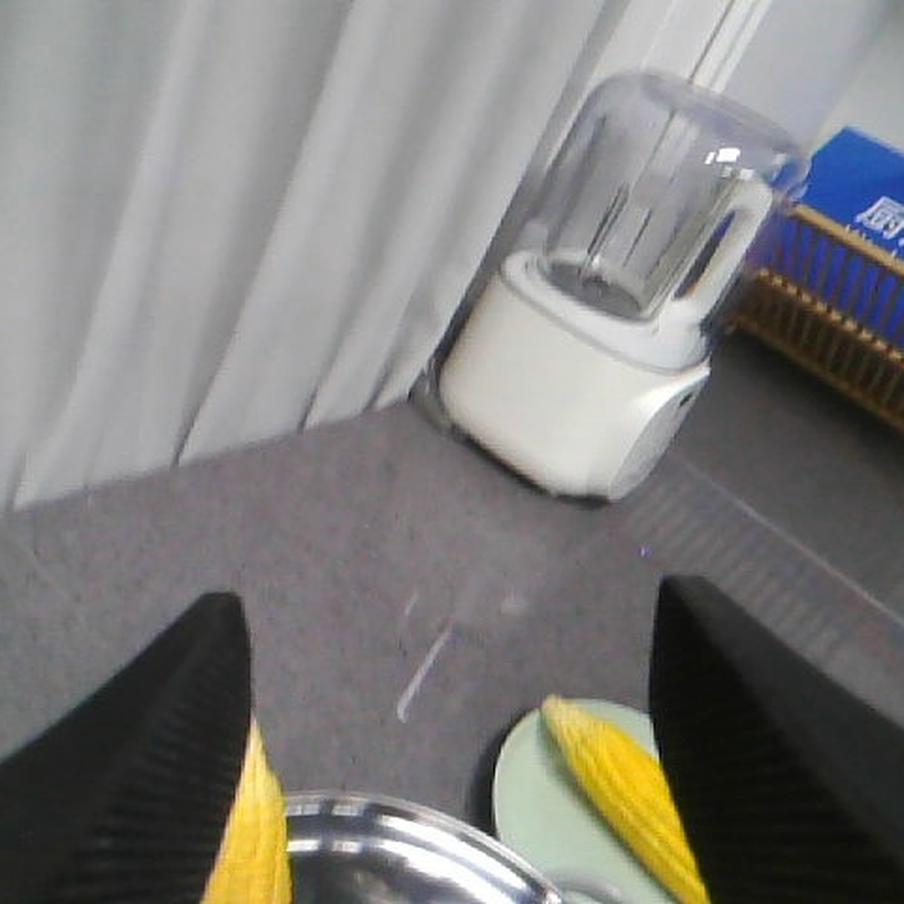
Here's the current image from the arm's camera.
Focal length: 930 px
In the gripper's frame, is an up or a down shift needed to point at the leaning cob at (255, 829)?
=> down
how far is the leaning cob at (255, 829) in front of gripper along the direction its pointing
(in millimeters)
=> about 122 millimeters
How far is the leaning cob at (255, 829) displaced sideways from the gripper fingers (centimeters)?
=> 6.0 centimeters left
